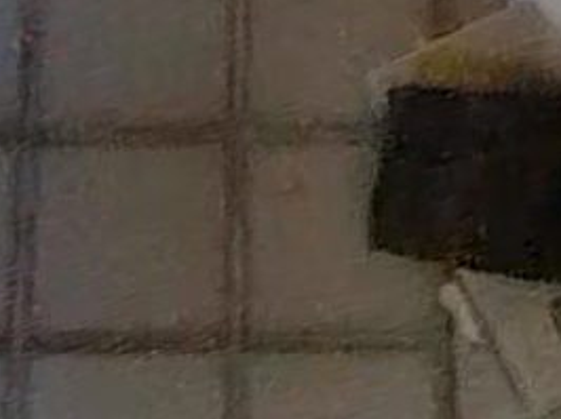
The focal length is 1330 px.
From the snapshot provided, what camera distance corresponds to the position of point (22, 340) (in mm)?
454

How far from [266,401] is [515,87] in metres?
0.14

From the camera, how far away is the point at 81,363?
453 millimetres

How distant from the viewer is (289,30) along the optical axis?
1.586ft

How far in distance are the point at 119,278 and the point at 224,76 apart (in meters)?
0.08

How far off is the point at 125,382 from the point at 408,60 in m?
0.15

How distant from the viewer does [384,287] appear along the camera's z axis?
45.8cm

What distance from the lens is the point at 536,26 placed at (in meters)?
0.47

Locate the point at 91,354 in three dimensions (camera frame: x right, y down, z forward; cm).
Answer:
(-6.4, 4.9, 45.3)

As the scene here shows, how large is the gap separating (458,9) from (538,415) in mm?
147

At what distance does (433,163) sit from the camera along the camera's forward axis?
0.45 meters

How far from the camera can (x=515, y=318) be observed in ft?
1.45

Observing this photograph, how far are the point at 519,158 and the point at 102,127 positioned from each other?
0.14m

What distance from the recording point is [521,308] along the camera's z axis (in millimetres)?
443

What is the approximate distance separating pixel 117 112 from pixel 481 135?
12.7 centimetres

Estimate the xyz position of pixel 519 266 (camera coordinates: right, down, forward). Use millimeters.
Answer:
(80, 19, 443)

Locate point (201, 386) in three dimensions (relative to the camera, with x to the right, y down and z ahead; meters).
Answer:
(-0.027, 0.060, 0.450)

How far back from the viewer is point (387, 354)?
17.84 inches
